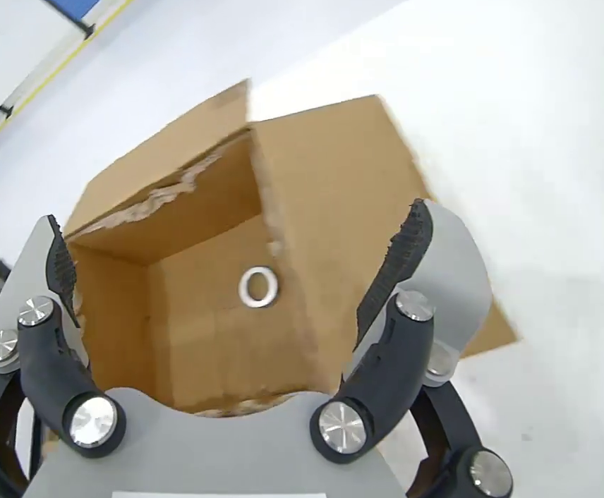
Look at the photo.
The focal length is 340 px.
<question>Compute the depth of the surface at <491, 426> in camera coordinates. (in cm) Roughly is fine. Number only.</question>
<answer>33</answer>
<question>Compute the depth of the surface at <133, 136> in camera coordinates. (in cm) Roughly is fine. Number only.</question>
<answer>180</answer>
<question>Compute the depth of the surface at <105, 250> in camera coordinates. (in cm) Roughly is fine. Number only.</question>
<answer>43</answer>
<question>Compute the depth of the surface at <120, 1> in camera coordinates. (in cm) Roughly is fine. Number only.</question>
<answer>224</answer>
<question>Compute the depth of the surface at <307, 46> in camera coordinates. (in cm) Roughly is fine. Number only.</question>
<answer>138</answer>
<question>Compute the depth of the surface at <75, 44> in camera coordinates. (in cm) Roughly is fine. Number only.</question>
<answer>244</answer>
